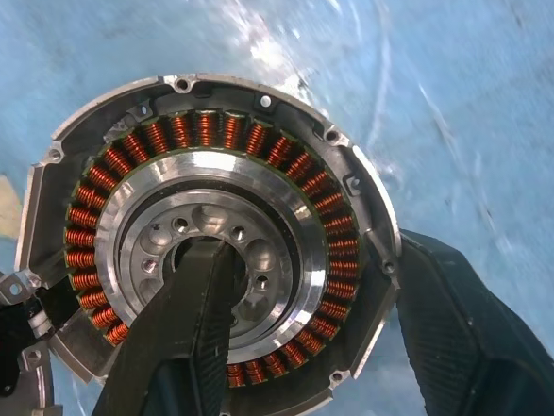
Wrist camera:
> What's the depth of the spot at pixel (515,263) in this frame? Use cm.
Around 12.3cm.
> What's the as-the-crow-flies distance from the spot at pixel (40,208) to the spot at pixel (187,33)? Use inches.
The distance is about 2.7in.
